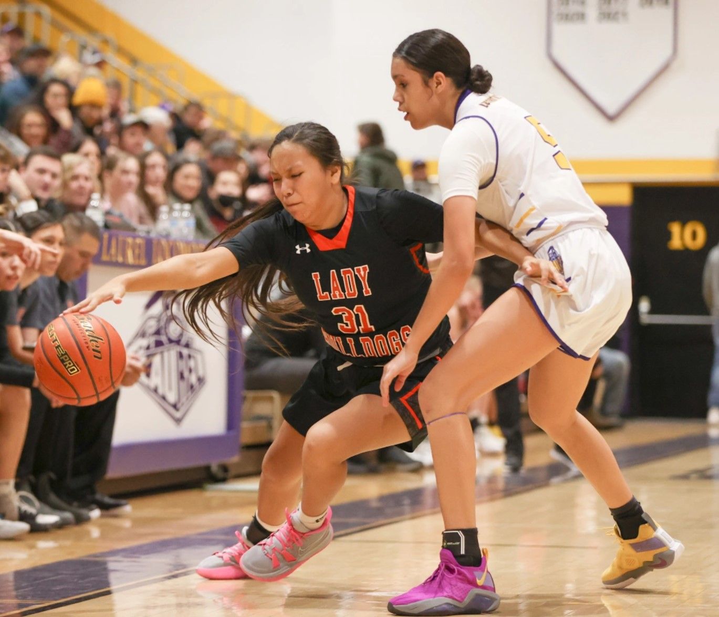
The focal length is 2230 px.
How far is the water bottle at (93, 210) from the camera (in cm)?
1218.9
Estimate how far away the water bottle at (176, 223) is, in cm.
1334.9
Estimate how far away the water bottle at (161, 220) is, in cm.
1354.1
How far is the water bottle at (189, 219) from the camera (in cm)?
1333.4
